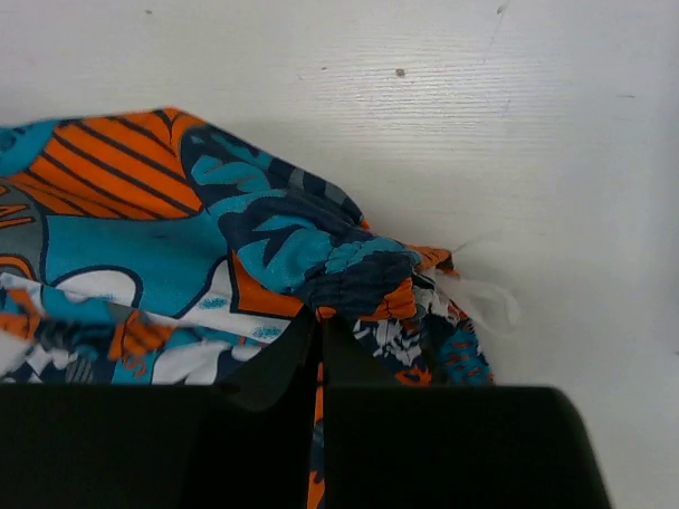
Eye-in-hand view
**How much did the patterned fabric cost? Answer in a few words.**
Can't tell from the photo.

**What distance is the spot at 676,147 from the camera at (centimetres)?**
26.8 centimetres

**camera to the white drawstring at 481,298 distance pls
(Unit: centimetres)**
31.4 centimetres

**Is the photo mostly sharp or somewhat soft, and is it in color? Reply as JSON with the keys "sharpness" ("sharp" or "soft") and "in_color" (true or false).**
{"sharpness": "soft", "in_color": true}

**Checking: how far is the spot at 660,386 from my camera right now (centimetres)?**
29.3 centimetres

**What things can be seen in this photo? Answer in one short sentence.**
A patterned, multicolored piece of fabric with a white string lies on a pale surface, with dark gripper jaws in front.

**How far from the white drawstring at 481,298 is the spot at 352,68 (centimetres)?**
18.8 centimetres

